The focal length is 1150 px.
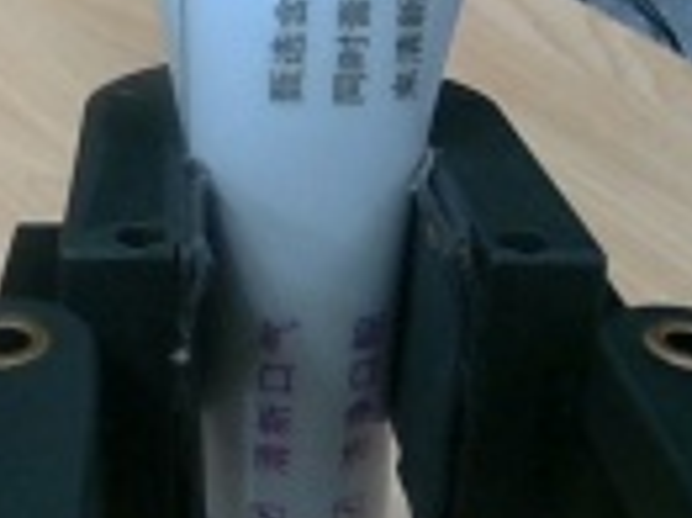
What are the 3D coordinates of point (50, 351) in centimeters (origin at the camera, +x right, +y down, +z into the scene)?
(-1.8, 0.6, 7.0)

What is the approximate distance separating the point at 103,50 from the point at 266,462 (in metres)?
0.305

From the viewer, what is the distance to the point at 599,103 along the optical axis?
15.27 inches

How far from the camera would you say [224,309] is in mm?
89

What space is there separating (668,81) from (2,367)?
36.0 centimetres

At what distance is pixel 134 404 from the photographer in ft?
0.258

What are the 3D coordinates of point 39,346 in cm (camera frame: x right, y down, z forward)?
(-1.9, 0.5, 7.1)

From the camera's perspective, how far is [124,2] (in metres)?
0.391

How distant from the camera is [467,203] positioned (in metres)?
0.083

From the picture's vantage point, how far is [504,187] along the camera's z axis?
0.280ft

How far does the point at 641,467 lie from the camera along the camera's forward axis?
2.78 inches

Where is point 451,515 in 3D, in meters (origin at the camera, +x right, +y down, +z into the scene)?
(0.007, 0.018, 0.087)

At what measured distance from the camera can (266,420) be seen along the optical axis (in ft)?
0.304

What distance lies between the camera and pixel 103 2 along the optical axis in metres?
0.390
